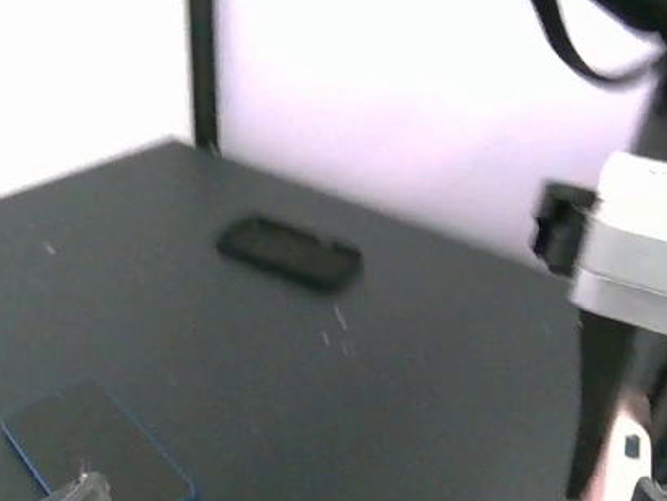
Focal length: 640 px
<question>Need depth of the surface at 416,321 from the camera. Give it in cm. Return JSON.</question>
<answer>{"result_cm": 59.6}</answer>
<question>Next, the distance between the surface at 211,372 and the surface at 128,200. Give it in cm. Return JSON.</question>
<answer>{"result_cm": 32.4}</answer>
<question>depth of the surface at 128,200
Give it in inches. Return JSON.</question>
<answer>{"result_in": 30.0}</answer>
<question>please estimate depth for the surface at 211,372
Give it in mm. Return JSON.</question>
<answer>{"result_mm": 514}</answer>
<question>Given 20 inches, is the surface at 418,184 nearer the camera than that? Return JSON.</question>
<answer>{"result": false}</answer>
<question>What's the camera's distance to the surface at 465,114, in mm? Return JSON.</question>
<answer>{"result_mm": 733}</answer>
